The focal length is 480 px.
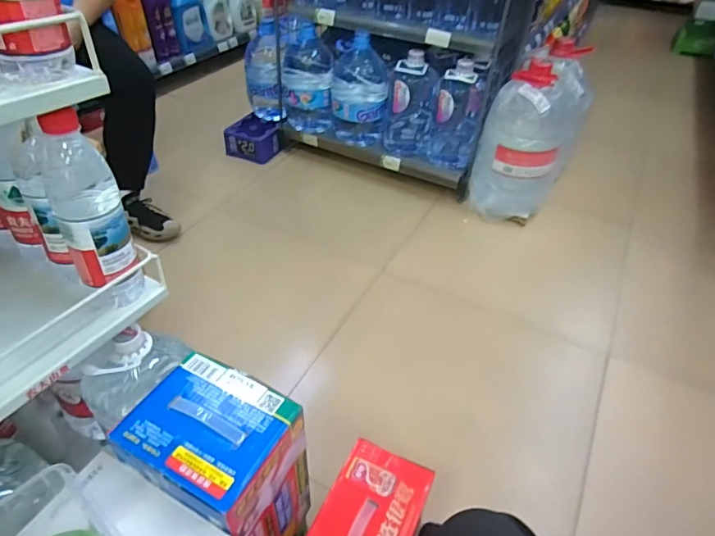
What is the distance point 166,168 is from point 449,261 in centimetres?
117.7

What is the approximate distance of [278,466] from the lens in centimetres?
55.2

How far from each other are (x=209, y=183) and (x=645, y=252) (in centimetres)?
149.5

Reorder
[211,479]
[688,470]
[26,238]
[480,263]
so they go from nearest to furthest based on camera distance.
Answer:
1. [211,479]
2. [26,238]
3. [688,470]
4. [480,263]

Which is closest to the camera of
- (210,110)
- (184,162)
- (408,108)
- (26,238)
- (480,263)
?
(26,238)

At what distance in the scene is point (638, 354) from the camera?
1.181 metres

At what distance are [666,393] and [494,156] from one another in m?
0.807

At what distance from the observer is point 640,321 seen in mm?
1259

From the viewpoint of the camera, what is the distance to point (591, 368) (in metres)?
1.176

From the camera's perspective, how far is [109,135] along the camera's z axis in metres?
1.376

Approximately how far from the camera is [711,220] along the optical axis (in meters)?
1.690

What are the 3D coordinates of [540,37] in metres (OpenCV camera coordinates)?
(0.783, -0.986, 2.050)

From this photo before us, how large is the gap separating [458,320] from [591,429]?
1.276 feet

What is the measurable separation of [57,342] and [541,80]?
1.376m

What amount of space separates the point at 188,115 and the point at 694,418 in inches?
90.04

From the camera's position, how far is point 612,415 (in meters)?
1.109

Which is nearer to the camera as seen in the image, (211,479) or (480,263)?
(211,479)

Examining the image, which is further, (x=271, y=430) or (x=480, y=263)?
(x=480, y=263)

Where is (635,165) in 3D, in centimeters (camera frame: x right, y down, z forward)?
(108.4, -40.1, 186.9)

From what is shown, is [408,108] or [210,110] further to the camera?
[210,110]

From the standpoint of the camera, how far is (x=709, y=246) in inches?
61.08

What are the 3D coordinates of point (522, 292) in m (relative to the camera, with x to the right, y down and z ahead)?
(0.464, 0.070, 1.348)

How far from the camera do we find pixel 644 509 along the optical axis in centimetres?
99.2
